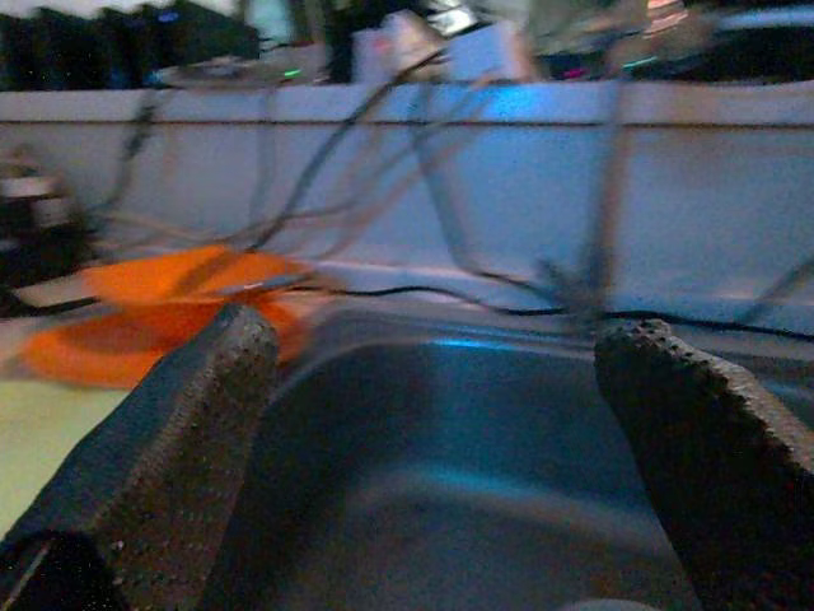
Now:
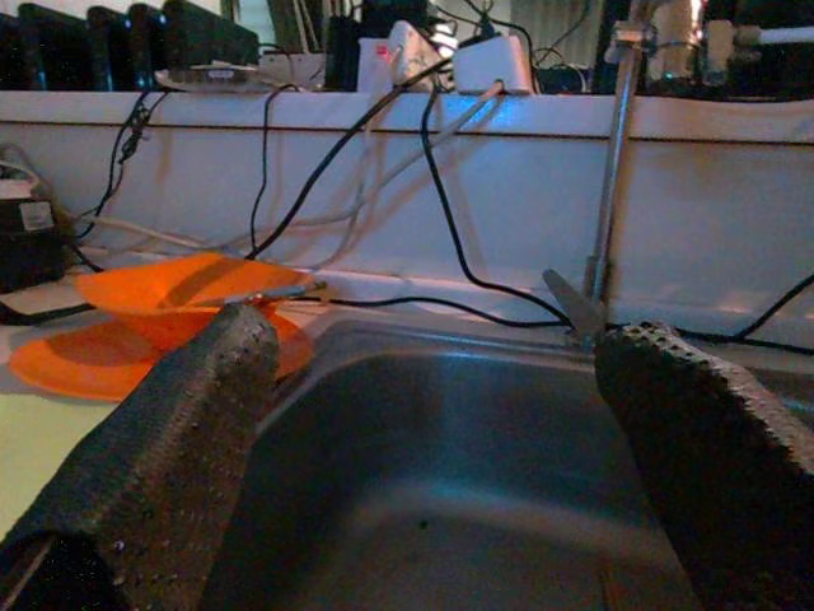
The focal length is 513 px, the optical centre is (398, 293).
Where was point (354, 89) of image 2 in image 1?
[349, 82]
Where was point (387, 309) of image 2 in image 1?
[385, 299]
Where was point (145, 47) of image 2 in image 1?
[151, 47]
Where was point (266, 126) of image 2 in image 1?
[265, 120]
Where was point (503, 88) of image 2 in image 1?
[493, 78]
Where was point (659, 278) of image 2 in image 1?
[657, 265]
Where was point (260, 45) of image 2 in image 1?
[260, 39]
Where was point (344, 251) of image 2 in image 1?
[343, 242]
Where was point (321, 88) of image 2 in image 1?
[317, 82]
